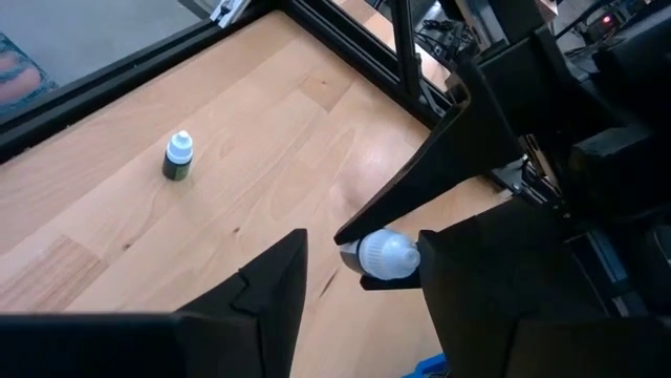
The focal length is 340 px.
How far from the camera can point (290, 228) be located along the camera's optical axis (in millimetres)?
271

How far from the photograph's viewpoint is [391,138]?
37.5 cm

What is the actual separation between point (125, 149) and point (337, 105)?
0.203m

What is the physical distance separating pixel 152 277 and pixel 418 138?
0.992 feet

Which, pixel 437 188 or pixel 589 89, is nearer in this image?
pixel 589 89

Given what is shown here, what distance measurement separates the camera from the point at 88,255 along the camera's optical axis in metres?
0.202

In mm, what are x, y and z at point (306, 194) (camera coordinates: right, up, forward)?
(-24, -7, 292)

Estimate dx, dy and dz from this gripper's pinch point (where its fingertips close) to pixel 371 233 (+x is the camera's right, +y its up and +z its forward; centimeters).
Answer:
(0.3, 0.1, 1.9)

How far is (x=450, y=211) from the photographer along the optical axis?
364mm

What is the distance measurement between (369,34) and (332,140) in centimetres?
18.0

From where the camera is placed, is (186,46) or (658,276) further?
(186,46)

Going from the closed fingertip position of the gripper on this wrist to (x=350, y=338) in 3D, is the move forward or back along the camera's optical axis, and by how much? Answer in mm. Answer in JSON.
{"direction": "forward", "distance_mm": 140}

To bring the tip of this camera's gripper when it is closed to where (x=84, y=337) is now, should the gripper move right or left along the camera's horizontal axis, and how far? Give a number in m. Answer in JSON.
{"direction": "left", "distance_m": 0.035}

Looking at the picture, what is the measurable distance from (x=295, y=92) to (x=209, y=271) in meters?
0.195

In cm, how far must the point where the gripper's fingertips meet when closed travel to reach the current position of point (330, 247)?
17.2

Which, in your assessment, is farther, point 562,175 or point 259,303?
point 562,175

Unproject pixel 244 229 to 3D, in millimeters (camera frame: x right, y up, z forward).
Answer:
(-67, -32, 254)

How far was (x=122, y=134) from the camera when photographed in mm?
247

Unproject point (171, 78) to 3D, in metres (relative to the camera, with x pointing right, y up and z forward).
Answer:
(-0.139, 0.093, 0.289)

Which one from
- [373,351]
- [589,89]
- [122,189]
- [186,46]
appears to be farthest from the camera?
[186,46]

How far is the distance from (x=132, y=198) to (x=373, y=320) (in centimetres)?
19.6

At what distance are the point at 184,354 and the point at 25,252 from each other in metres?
0.223

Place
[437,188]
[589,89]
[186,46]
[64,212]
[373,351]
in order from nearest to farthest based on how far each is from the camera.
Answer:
[589,89], [437,188], [64,212], [373,351], [186,46]

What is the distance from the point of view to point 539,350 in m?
0.053

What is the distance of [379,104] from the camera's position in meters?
0.393

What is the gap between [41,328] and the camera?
0.033 meters

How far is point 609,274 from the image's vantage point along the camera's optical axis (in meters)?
0.101
